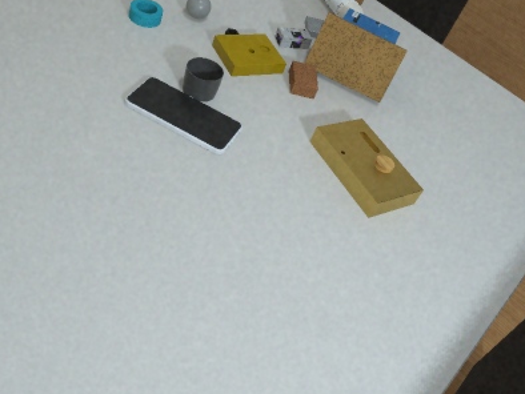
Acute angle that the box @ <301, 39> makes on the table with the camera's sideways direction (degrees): 18
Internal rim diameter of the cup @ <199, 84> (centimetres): 5
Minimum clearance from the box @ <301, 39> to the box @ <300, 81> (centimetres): 6
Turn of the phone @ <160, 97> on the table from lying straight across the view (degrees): 24
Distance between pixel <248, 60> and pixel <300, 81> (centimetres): 8
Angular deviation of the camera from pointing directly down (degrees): 45
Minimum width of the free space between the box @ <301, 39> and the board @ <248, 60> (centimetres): 3
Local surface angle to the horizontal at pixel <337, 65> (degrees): 67
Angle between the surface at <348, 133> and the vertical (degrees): 90
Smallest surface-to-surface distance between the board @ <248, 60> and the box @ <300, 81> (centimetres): 1
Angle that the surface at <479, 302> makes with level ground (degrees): 0
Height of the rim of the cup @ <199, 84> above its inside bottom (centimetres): 3
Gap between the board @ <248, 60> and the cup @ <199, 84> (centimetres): 4
